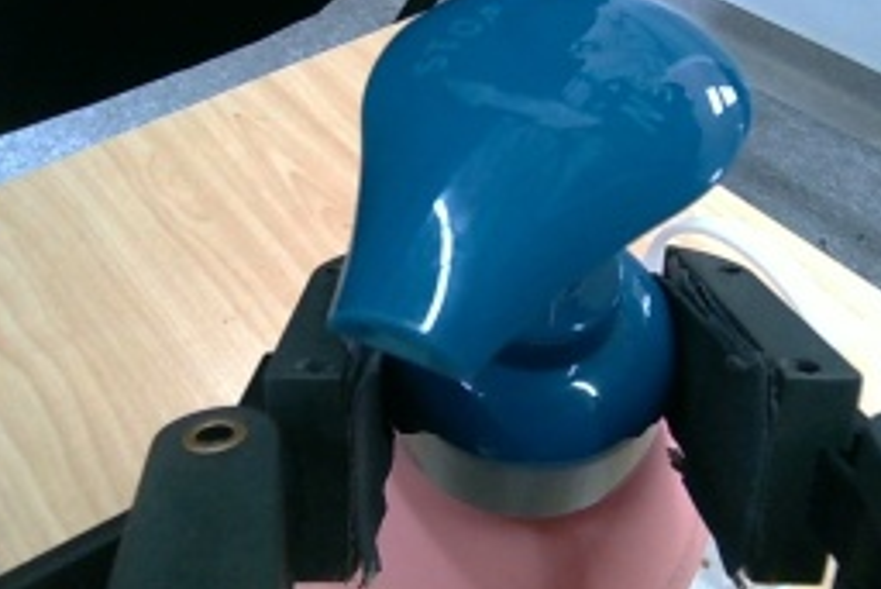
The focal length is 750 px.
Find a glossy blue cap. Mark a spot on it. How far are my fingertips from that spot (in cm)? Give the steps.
Where the fingertips would meet: at (519, 308), depth ≈ 11.2 cm
Glossy blue cap: at (555, 118), depth ≈ 6.1 cm
Ahead = object depth - fingertip depth = 6.1 - 11.2 = -5.1 cm
Right of the fingertips ≈ -0.1 cm
Down from the fingertips ≈ -1.8 cm
Total distance = √(ahead² + right² + down²) = √((-5.1)² + (-0.1)² + (-1.8)²) = 5.4 cm
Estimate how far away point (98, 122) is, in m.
1.51
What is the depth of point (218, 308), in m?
0.40
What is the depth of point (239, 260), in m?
0.42
